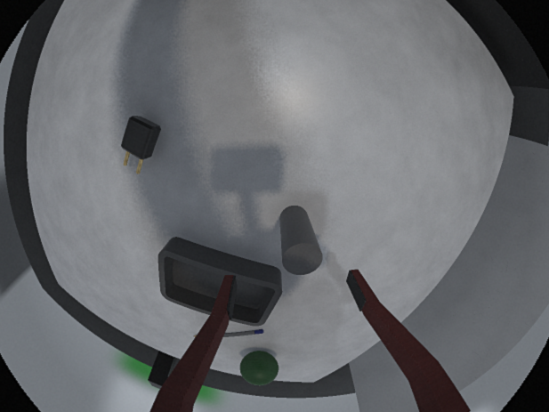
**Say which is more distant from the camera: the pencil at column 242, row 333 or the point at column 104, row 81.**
the pencil at column 242, row 333

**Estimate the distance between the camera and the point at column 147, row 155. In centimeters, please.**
13.9 cm

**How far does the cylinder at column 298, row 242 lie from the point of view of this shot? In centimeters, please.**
11.6 cm

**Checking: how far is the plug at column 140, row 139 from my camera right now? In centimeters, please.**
12.8 cm

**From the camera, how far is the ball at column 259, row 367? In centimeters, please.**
22.8 cm

